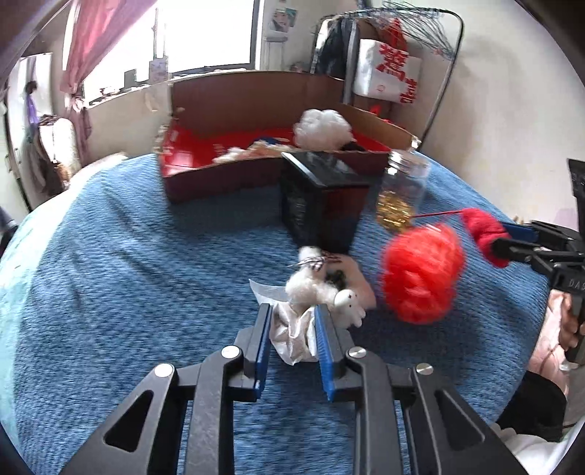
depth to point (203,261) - 0.17 meters
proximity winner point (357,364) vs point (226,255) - point (357,364)
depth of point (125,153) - 1.33 meters
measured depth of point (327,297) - 0.13 meters
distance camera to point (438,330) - 0.13 meters
